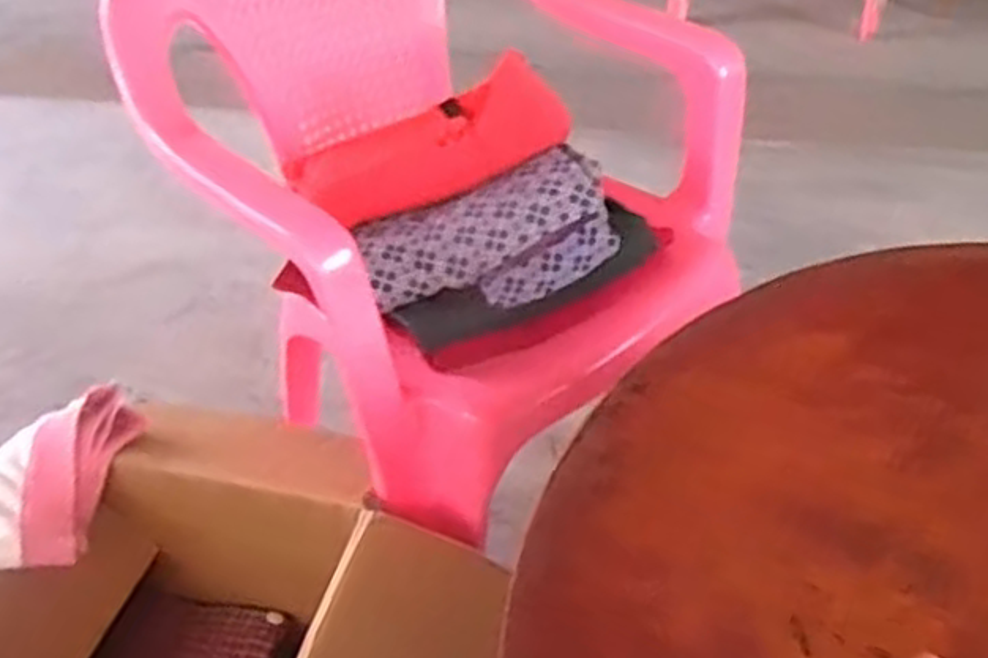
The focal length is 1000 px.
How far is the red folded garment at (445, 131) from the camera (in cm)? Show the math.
Edges: (321, 209), (552, 89)
True size ≈ 24.9 cm
Size in pixels = sqrt((552 - 321)^2 + (209 - 89)^2) = 260 px
Distance from the camera = focal length * true size / size in pixels = 1000 * 24.9 / 260 = 95.8 cm
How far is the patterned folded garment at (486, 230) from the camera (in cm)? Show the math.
Edges: (373, 293), (604, 200)
True size ≈ 22.4 cm
Size in pixels = sqrt((604 - 373)^2 + (293 - 200)^2) = 249 px
Distance from the camera = focal length * true size / size in pixels = 1000 * 22.4 / 249 = 90.0 cm
